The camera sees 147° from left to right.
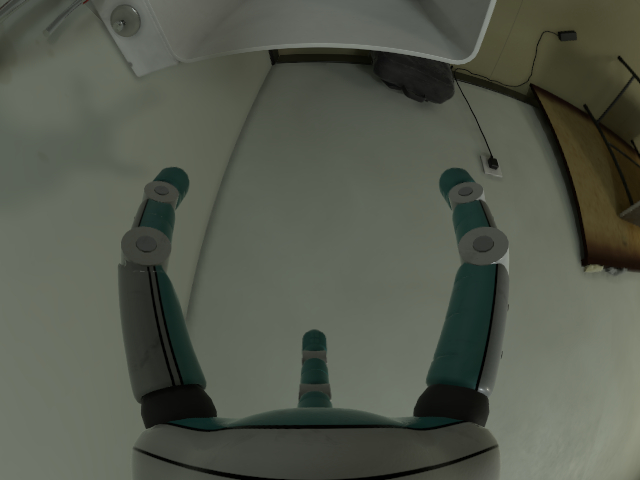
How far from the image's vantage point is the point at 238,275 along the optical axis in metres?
0.665

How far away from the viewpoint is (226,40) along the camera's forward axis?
31.1 centimetres

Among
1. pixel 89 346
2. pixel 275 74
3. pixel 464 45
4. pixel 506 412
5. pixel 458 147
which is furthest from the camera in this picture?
pixel 275 74

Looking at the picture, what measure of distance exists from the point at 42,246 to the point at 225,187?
1.981 feet

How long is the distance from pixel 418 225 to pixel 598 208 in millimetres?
966

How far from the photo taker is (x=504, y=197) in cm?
69.9

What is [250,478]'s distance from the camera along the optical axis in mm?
18

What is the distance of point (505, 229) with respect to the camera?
0.660m

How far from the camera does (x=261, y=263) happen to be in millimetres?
673

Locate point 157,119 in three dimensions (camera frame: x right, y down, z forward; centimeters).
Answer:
(-36.1, -26.8, 42.6)

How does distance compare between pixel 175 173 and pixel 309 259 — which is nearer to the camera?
pixel 175 173

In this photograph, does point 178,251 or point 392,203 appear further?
point 392,203

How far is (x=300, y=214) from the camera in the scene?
71.7 centimetres

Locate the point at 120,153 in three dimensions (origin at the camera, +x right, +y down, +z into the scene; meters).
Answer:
(-0.379, -0.164, 0.347)

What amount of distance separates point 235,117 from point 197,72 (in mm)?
281

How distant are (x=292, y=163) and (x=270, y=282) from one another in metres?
0.388

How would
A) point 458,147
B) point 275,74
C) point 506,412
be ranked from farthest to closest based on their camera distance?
point 275,74, point 458,147, point 506,412

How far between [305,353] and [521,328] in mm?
762

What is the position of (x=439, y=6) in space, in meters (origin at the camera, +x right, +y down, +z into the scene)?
(0.233, -0.455, 0.291)

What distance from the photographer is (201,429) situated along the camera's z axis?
0.032 m

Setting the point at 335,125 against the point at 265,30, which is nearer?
the point at 265,30

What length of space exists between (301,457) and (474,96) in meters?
1.338

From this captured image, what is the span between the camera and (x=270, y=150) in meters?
0.809
